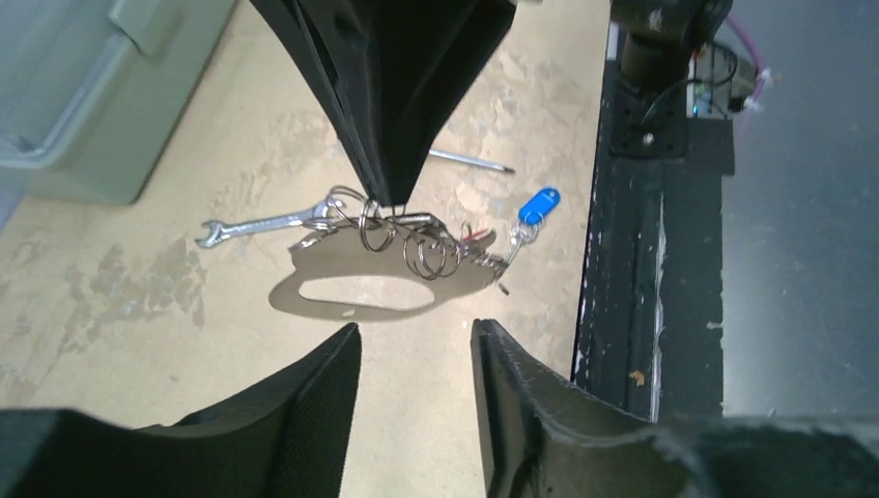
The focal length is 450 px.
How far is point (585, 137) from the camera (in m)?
0.46
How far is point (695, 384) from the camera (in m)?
0.35
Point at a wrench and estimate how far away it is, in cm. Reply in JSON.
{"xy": [224, 230], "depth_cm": 49.1}
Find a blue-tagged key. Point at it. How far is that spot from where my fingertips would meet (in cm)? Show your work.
Where the fingertips would meet: at (422, 326), depth ≈ 14.8 cm
Blue-tagged key: at (541, 204), depth ≈ 43.5 cm
Ahead = object depth − fingertip depth = 43.5 − 14.8 = 28.7 cm
Right of the fingertips ≈ 10.1 cm
Down from the fingertips ≈ -7.1 cm
Distance = √(ahead² + right² + down²) = √(28.7² + 10.1² + (-7.1)²) = 31.2 cm
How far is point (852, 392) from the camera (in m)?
0.33
